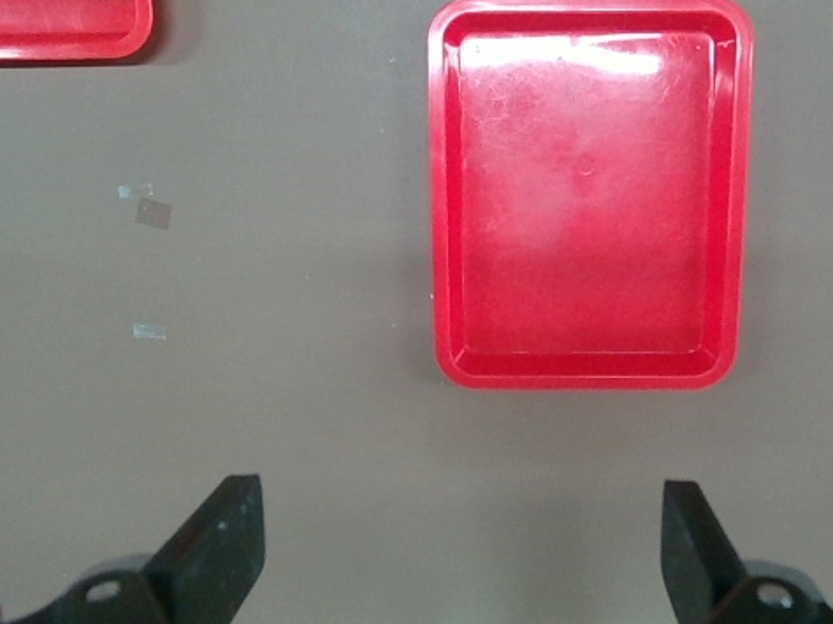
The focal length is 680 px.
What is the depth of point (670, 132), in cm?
58.7
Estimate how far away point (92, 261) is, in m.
0.621
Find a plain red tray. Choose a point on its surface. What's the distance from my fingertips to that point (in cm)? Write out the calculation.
Where the fingertips would meet: pixel (469, 494), depth: about 16.4 cm
Plain red tray: pixel (589, 192), depth: about 59.8 cm
Forward = object depth - fingertip depth = 59.8 - 16.4 = 43.4 cm
Right of the fingertips: about 7.7 cm
Down from the fingertips: about -10.8 cm
Total distance = sqrt(forward^2 + right^2 + down^2) = sqrt(43.4^2 + 7.7^2 + (-10.8)^2) = 45.4 cm
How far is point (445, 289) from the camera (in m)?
0.588
